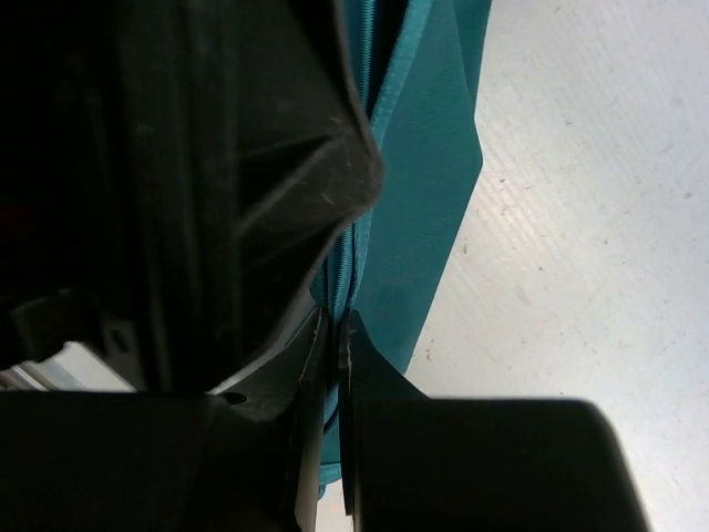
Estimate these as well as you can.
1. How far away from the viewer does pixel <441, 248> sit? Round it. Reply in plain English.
Pixel <441, 248> lies at roughly 0.19 meters from the camera.
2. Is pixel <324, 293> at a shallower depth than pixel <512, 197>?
yes
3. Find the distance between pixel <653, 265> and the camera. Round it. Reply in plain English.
The z-distance from the camera to pixel <653, 265> is 0.20 meters.
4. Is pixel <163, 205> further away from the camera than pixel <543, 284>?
no
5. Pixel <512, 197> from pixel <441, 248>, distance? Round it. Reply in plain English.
Straight-line distance, pixel <512, 197> to pixel <441, 248>: 0.04 meters.
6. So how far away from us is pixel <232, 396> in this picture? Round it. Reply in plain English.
Along the camera's viewing axis, pixel <232, 396> is 0.08 meters out.
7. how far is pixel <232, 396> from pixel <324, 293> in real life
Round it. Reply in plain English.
Straight-line distance, pixel <324, 293> to pixel <232, 396>: 0.07 meters.
